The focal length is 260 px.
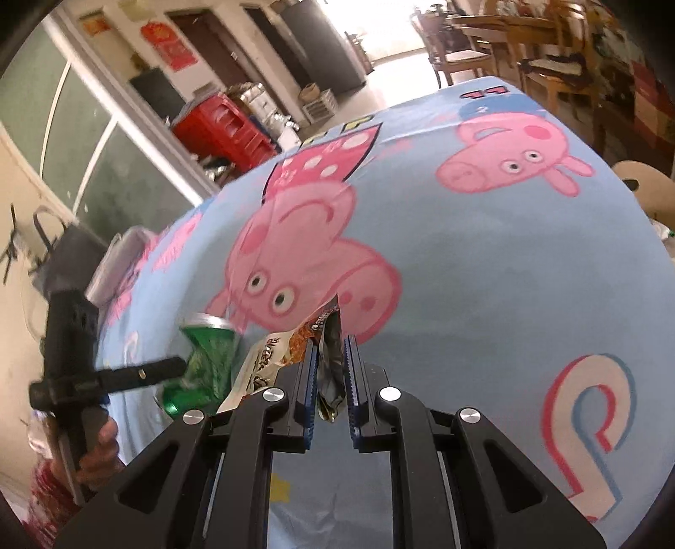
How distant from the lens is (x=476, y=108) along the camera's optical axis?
0.245 m

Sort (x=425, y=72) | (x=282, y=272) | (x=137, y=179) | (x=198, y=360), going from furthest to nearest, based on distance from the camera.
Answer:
(x=425, y=72) > (x=137, y=179) > (x=282, y=272) > (x=198, y=360)

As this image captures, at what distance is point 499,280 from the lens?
5.60 inches

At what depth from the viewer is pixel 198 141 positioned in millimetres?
1089

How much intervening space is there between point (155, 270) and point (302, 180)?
0.392 meters

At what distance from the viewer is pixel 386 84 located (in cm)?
258.7

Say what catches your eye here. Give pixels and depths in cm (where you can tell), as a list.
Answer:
- red wall hanging [169, 44]
- cartoon-pig sheet [485, 262]: 15.3 cm

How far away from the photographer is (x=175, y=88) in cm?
109.6

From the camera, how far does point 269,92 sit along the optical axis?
2340mm

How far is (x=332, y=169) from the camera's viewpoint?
0.312m

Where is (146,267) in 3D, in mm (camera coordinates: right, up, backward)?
(-477, 44, -546)

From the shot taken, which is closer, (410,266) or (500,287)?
(500,287)

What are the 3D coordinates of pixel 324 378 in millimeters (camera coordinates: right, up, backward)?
(-3, -42, -111)

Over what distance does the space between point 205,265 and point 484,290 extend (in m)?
0.346

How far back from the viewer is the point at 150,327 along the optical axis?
35.1cm

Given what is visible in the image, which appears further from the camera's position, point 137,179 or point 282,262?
point 137,179

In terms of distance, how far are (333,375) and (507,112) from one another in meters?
0.353

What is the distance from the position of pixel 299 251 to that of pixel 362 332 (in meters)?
0.113
